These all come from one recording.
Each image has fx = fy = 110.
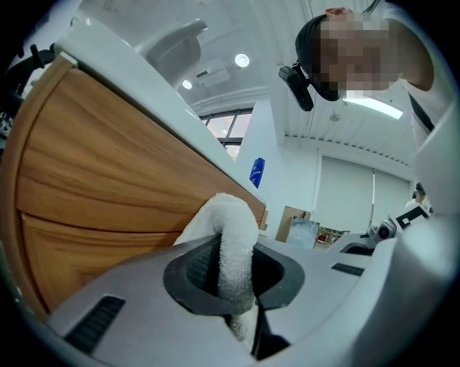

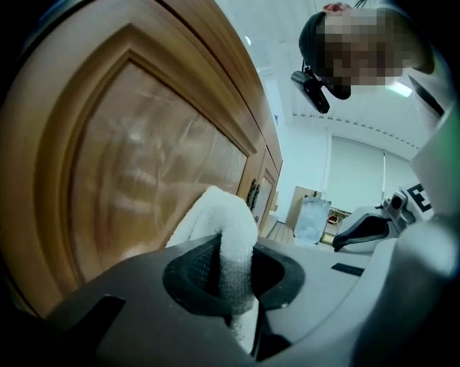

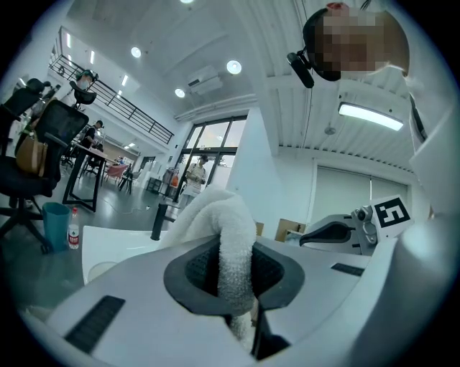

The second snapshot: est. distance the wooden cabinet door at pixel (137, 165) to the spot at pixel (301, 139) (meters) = 3.51
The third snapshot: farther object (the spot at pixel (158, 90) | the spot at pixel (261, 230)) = spot at pixel (158, 90)
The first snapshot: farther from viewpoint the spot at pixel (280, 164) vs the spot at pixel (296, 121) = spot at pixel (280, 164)
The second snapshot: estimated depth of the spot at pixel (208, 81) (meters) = 0.08
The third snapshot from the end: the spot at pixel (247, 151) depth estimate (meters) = 3.59
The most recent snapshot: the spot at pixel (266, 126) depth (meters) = 2.17
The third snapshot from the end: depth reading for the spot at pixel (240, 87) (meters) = 4.29
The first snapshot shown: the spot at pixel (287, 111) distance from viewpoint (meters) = 2.21
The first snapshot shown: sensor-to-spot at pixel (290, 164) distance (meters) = 2.90
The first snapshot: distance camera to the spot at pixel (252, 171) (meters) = 0.53
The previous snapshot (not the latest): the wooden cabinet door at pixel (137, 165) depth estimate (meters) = 0.06
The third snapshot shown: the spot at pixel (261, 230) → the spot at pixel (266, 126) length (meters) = 2.61
